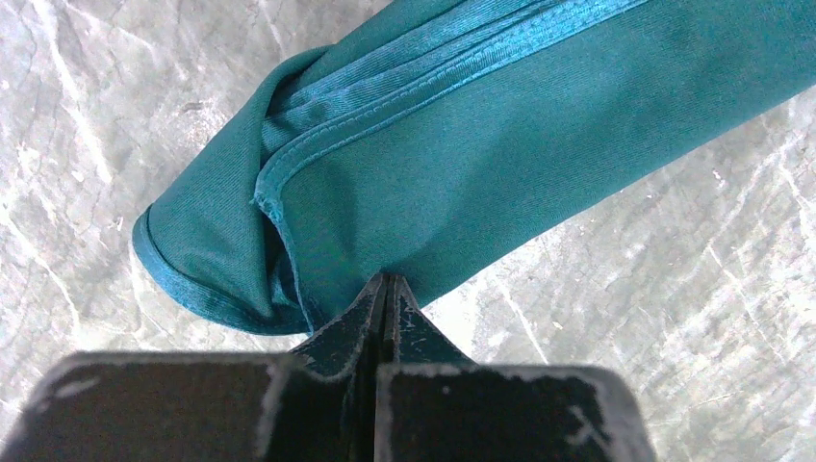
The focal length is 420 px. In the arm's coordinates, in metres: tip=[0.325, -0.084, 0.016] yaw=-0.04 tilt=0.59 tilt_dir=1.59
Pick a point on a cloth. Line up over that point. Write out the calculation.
Cloth: pixel (420, 143)
Where the gripper would land: (391, 274)
Gap right in the picture ~ 0.011 m
Gap up in the picture ~ 0.048 m
Picture right, in the arm's axes = (cos(yaw), sin(yaw)) = (cos(-0.04), sin(-0.04)) = (0.999, -0.040)
Picture up, in the arm's axes = (-sin(yaw), cos(yaw)) = (0.040, 0.999)
Move = gap right * picture right + gap up * picture up = 0.011 * (0.999, -0.040) + 0.048 * (0.040, 0.999) = (0.013, 0.048) m
Target = tip + move = (0.325, -0.084) + (0.013, 0.048) = (0.338, -0.036) m
Length of the move = sqrt(0.013**2 + 0.048**2) = 0.050 m
Lined up before moving (within 0.02 m)? 0.050 >= 0.02, so no
